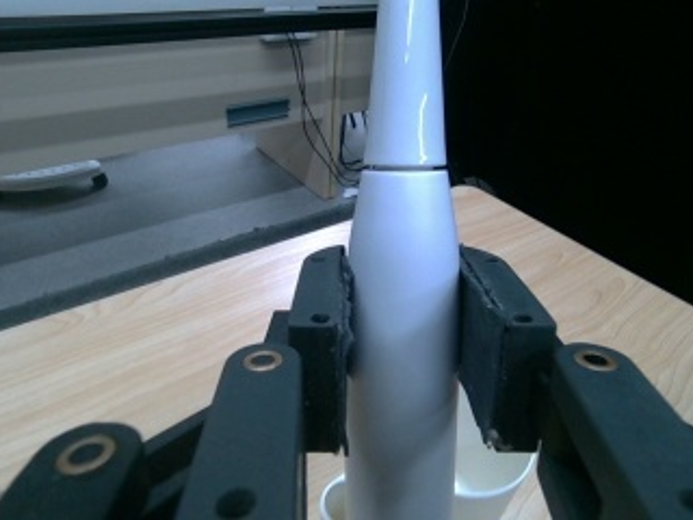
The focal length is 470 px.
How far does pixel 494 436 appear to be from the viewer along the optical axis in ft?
0.261

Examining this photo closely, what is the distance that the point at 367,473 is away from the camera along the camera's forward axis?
101 mm

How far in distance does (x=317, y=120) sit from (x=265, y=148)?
0.530 meters

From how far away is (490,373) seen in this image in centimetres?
8.0

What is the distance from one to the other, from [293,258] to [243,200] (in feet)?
4.458

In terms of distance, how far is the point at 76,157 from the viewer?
1.253 meters

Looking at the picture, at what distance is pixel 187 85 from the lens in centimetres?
132.8

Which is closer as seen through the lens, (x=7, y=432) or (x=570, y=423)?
(x=570, y=423)

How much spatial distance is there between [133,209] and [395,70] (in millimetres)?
1782

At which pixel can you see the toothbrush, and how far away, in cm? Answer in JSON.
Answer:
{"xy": [403, 315], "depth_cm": 9.1}

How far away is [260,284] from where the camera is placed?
17.84 inches

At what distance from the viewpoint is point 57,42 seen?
0.878m

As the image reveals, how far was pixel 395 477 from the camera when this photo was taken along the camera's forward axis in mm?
97

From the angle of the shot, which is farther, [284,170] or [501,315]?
[284,170]

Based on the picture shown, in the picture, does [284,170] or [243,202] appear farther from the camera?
[284,170]

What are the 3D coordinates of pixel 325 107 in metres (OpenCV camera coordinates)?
(-0.071, -0.537, 1.647)

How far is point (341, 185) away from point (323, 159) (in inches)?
5.68

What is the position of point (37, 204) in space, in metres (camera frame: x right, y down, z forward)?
(-1.103, -0.198, 1.669)
